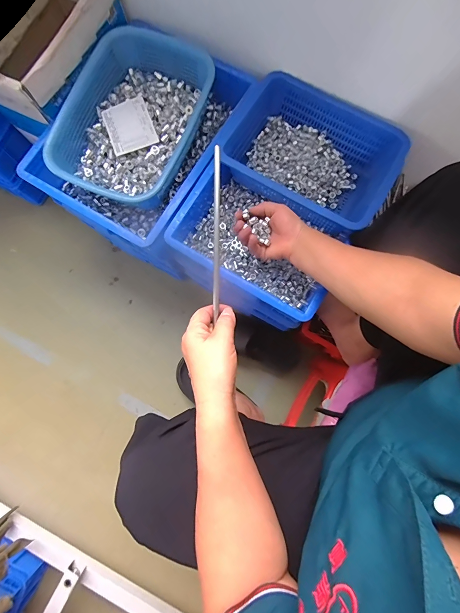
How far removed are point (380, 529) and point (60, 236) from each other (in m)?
1.002

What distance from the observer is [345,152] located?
627 millimetres

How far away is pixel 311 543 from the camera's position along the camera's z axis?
255mm

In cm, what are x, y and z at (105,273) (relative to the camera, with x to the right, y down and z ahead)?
(-36.0, -9.6, 85.2)

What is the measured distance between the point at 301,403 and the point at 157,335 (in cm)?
42.0

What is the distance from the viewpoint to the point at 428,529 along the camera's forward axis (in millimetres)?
160

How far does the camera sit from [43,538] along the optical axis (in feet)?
2.063

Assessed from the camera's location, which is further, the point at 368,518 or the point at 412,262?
the point at 412,262

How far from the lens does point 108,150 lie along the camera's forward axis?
60.1cm

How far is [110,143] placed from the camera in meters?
0.601

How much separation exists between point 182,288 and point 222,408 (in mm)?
601

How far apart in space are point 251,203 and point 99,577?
85.0 centimetres

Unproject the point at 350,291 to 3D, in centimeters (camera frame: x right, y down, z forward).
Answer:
(16.3, -2.0, 40.1)

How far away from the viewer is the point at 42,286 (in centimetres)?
81.8

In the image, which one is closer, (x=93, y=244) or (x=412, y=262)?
(x=412, y=262)

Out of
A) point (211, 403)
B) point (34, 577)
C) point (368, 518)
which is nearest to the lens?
point (368, 518)

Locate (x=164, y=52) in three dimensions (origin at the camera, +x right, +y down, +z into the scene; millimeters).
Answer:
(-136, -523, 607)

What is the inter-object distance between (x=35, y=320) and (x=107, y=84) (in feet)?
1.999

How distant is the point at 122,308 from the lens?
0.836 meters

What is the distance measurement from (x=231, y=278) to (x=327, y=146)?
0.369m

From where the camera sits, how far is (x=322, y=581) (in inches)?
8.56

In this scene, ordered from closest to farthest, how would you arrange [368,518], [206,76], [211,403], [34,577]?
1. [368,518]
2. [211,403]
3. [206,76]
4. [34,577]
